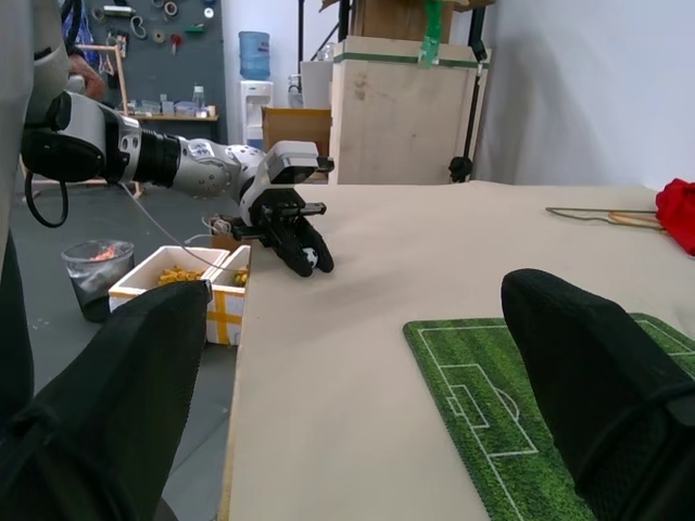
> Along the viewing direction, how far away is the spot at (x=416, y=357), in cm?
Its depth is about 31.6 cm.
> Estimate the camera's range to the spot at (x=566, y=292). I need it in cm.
8.0 cm from the camera.
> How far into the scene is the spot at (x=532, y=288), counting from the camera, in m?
Somewhere near 0.087 m.
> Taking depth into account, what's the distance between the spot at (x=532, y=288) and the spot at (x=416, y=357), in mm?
It comes to 239 mm.
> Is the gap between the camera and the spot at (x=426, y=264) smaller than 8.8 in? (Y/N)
N.
